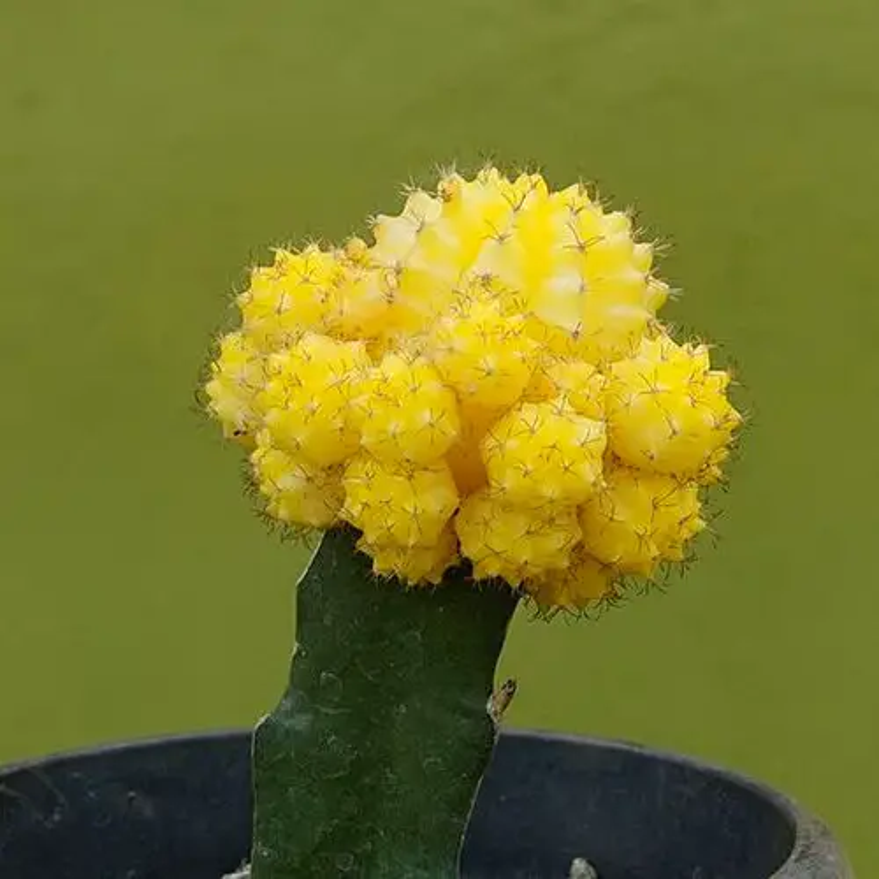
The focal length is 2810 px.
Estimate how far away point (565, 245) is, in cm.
30.3
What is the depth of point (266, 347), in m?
0.313
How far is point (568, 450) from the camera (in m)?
0.291
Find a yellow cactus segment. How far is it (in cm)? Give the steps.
Location: (480, 394)
Edges: (227, 336), (728, 452)
Span in the image = √((728 − 227)² + (452 − 336)²) = 514 px
Actual span ≈ 5.5 cm
Depth = focal length × actual span / span in the image = 2810 × 5.5 / 514 = 30.1 cm
